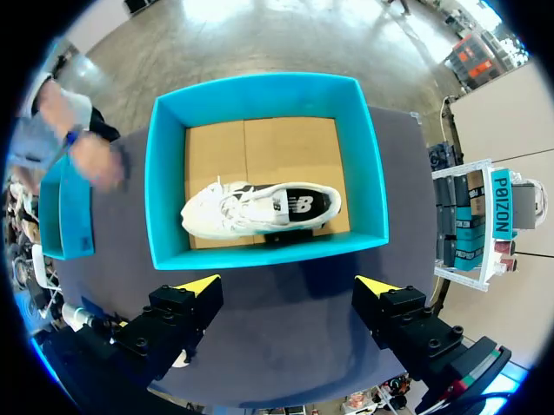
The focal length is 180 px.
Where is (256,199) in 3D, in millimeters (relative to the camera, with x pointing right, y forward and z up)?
(-32, 283, 13)

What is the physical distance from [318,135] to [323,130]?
0.66 inches

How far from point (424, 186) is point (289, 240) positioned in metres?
0.421

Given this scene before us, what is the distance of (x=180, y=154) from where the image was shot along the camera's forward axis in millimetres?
354

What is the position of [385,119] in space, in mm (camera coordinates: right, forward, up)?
(297, 402, 250)

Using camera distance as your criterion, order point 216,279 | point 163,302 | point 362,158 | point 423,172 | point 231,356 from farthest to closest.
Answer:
point 423,172, point 231,356, point 362,158, point 216,279, point 163,302

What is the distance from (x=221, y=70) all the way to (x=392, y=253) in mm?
1758

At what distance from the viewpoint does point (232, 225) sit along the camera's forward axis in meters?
0.280

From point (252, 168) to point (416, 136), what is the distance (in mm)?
487

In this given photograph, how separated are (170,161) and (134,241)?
24.8cm

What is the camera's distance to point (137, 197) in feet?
1.215

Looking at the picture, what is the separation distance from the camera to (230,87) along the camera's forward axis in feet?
0.872

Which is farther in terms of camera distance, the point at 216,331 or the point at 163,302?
the point at 216,331

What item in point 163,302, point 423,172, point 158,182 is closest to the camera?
point 163,302

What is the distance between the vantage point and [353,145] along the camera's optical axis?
0.322 m

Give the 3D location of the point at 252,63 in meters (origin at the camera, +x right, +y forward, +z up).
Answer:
(-0.239, 1.246, 1.275)

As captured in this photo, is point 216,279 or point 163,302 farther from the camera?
point 216,279

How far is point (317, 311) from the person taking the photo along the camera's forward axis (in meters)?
0.375

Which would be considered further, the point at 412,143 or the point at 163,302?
the point at 412,143

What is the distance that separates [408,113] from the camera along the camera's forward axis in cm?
40.9

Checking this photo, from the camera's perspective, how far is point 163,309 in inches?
2.58

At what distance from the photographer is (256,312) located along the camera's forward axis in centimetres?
37.1

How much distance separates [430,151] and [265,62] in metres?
1.598
